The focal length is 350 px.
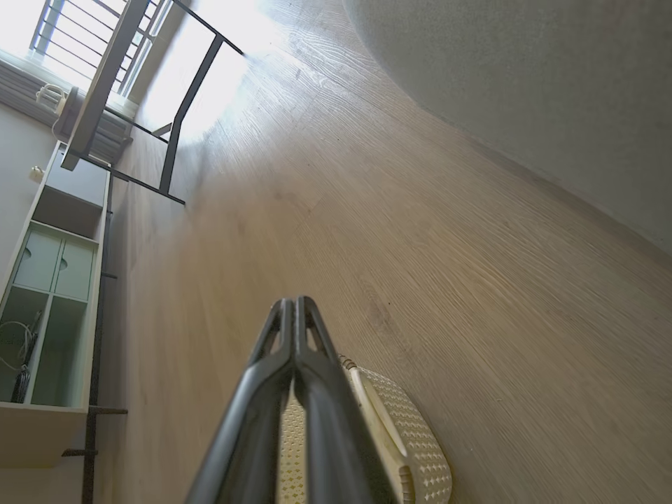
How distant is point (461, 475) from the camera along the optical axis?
0.434 metres

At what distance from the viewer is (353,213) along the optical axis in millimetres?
699

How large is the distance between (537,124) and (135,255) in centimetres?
182.1

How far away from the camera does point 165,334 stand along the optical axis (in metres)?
1.143

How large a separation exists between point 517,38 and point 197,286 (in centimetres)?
105.7

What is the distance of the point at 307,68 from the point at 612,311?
0.943 meters

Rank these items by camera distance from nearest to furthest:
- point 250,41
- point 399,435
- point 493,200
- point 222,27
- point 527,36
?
1. point 527,36
2. point 399,435
3. point 493,200
4. point 250,41
5. point 222,27

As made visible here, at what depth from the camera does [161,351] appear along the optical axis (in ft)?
3.699

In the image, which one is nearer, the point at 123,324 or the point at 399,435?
the point at 399,435

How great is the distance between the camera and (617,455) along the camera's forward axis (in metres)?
0.352

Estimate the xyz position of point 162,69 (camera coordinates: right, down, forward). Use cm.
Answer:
(-142.0, -150.5, 264.3)

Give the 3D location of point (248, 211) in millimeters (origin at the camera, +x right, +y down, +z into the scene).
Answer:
(-256, -122, 993)

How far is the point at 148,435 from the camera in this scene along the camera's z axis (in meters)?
1.013

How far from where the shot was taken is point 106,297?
6.029 ft

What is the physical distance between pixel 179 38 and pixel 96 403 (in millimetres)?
2589

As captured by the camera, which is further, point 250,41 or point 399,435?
point 250,41

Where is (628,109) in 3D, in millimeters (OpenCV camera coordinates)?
(146, -71, 185)

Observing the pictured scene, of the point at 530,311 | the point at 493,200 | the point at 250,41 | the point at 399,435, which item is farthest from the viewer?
the point at 250,41

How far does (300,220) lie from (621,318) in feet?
1.911

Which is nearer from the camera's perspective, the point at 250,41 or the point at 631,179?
the point at 631,179

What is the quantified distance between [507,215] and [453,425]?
284 millimetres

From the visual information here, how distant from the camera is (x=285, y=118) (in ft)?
3.310

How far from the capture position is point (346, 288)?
65.0 cm
